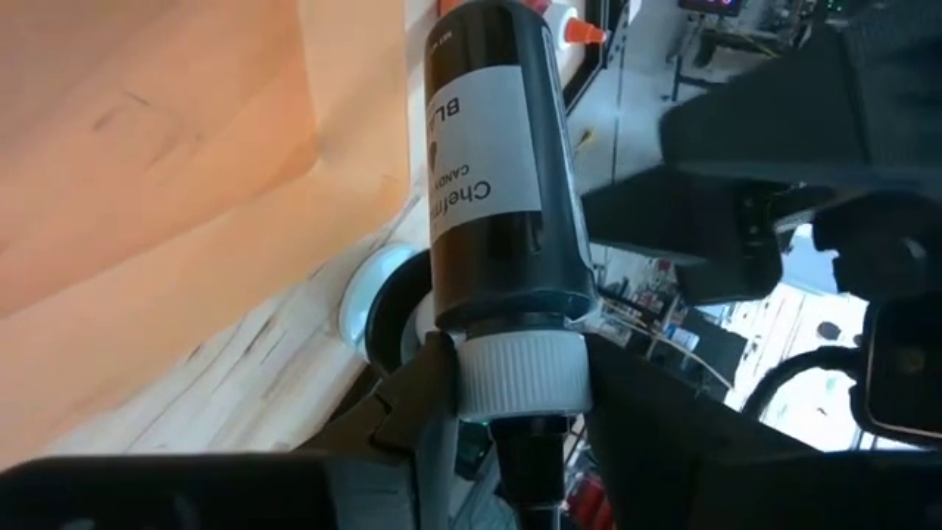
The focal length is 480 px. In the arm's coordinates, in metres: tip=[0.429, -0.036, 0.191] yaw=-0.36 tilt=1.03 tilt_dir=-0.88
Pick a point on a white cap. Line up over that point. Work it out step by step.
White cap: at (521, 367)
Where the gripper would land: (77, 105)
Error right in the image: about -0.012 m (measured parallel to the ground, though from here the point appears right of the landing spot)
Error up in the image: about 0.015 m (measured parallel to the ground, though from here the point appears below the landing spot)
Image right, in the arm's axes = (cos(yaw), sin(yaw)) = (cos(-0.36), sin(-0.36)) = (0.936, -0.352)
Image up, in the arm's axes = (-sin(yaw), cos(yaw)) = (0.352, 0.936)
Move = error right * image right + error up * image up = -0.012 * (0.936, -0.352) + 0.015 * (0.352, 0.936) = (-0.006, 0.018) m
Target = tip + move = (0.429, -0.036) + (-0.006, 0.018) = (0.423, -0.018) m
Length of the move = sqrt((-0.006)^2 + 0.018^2) = 0.019 m
Lined up to begin with (within 0.02 m)? 0.019 < 0.02, so yes
